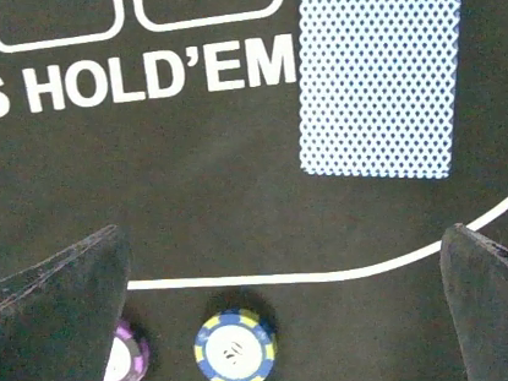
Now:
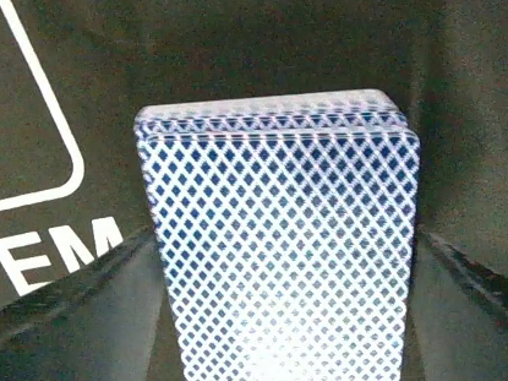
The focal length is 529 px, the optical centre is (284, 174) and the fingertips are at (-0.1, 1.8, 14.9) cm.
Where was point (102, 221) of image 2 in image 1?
[282, 37]
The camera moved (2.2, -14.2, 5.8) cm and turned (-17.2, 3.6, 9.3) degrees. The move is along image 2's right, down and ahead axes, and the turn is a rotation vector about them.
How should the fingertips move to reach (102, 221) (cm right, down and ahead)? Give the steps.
Match in image 1: (282, 37)
Lens distortion: small
Corrected for the turn = (282, 37) rotated by (17.2, -3.6, -9.3) degrees = (207, -148)
Parallax in y = -148 - 221 = -369 px
Pixels from centre = -148 - 174 = -322 px
Depth = (focal length * move down - pixels from centre * move ahead) / parallax = (529 * (-14.2) - (-322) * 5.8) / (-369) = (-7511.8 - (-1867.6)) / (-369) = -5644.2 / (-369) = 15.3 cm
Right of the camera = (x - centre x) * depth / focal length = (102 - 284) * 15.3 / 529 = -5.3 cm
Down from the camera = (y - centre y) * depth / focal length = (221 - 174) * 15.3 / 529 = 1.4 cm
From the fingertips = (right, down, depth) - fingertips = (-5.3, 1.4, 15.3) - (-0.1, 1.8, 14.9) = (-5.2, -0.4, 0.4) cm
Between the fingers? no
